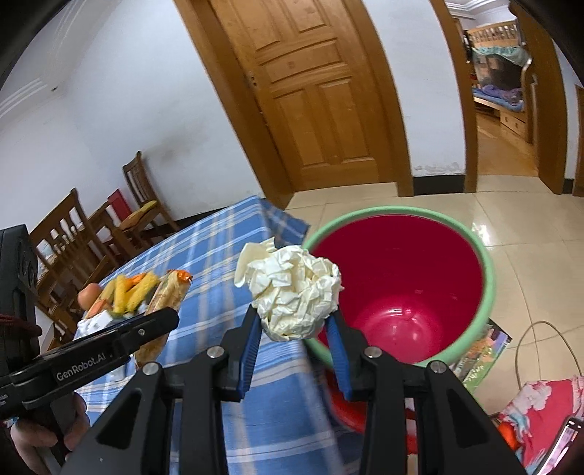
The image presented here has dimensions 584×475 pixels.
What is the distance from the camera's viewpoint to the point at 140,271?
420 millimetres

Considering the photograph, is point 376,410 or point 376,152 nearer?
point 376,410

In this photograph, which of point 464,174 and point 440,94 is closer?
point 440,94

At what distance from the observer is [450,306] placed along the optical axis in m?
0.296

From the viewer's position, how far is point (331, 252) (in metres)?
0.324

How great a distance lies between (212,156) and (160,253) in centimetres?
120.4

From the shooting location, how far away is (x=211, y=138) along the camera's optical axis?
1.297 metres

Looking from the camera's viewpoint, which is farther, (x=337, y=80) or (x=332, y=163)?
(x=332, y=163)

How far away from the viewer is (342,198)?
1.417 meters

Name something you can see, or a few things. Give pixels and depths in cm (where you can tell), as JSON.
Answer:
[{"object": "tiled floor", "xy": [511, 227]}, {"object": "wrapper", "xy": [162, 303], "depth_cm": 15.3}, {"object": "crumpled white paper ball", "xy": [292, 292], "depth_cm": 9.8}]

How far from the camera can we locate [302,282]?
4.04 inches

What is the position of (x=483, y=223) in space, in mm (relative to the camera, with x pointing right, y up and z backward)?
(969, 156, -821)

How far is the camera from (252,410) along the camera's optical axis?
146 millimetres

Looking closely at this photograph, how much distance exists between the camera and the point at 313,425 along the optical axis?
125 millimetres

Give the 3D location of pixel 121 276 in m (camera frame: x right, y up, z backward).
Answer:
(-0.281, -0.036, -0.287)

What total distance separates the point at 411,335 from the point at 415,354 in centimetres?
4.2

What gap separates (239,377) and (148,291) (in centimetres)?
31.2

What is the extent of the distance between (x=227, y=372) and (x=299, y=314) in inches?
1.59
